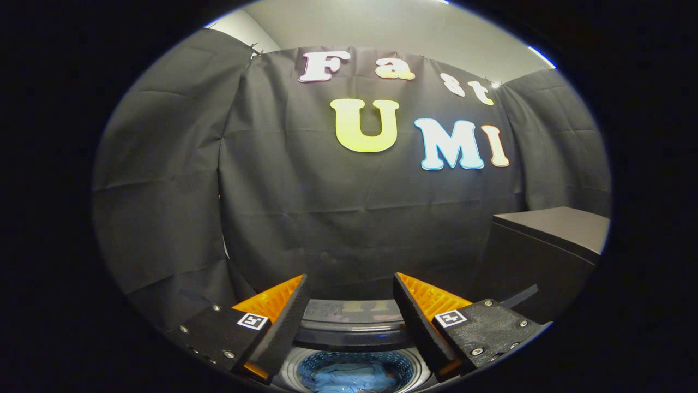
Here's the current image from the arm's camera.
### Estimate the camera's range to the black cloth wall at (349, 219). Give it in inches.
28.2 in.

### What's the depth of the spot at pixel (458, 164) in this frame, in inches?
29.3 in.

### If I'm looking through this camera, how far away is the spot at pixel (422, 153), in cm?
74.7 cm.

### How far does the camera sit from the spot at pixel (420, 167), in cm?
74.8 cm.

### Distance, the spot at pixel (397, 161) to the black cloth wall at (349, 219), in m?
0.351 m.

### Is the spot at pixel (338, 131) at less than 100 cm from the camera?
Yes.

